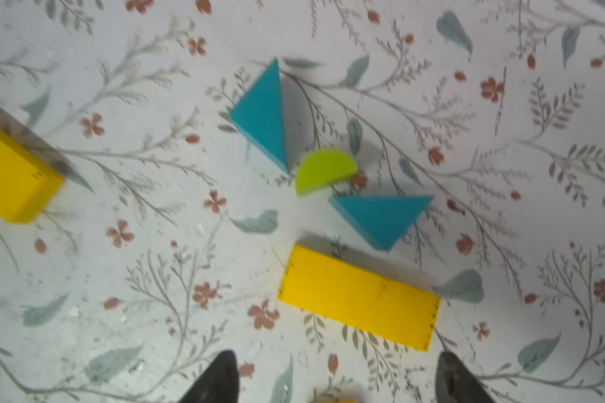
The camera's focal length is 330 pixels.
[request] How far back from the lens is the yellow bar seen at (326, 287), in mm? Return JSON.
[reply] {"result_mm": 186}
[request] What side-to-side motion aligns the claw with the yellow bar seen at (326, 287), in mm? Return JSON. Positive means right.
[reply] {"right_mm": -7}
